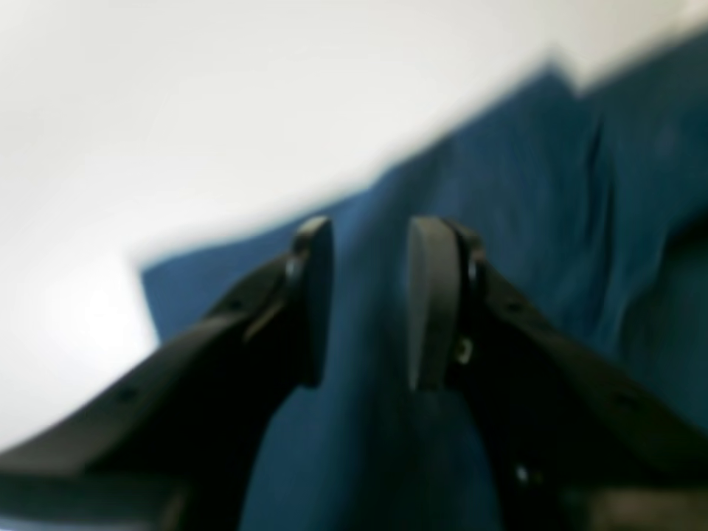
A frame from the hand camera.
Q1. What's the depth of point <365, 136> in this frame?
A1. 19.7 centimeters

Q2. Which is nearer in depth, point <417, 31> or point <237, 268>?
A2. point <237, 268>

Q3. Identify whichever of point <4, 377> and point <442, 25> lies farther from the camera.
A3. point <442, 25>

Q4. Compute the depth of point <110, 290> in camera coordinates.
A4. 16.4 centimeters

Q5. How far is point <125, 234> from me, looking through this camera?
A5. 17.4 centimeters

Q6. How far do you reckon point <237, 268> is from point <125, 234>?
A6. 5.0 centimeters

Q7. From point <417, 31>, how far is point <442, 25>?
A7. 1.6 centimeters

